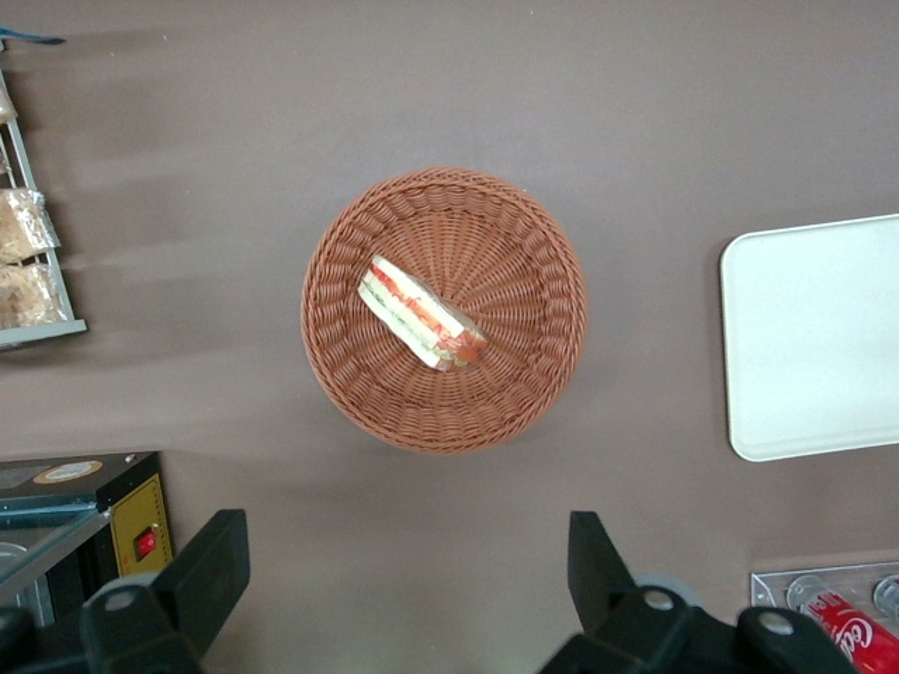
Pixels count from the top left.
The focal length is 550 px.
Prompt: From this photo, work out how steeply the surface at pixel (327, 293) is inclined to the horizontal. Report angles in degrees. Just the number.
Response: 56

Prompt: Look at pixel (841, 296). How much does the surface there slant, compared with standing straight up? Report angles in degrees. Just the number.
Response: 90

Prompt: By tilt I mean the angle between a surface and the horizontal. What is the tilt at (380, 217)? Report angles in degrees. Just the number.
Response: 57

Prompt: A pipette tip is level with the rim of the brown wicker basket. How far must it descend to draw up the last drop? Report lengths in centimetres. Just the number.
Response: 4

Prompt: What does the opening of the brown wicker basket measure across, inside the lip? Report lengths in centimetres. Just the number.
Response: 27

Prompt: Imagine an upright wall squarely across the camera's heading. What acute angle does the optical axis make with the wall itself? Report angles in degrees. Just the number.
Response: 8

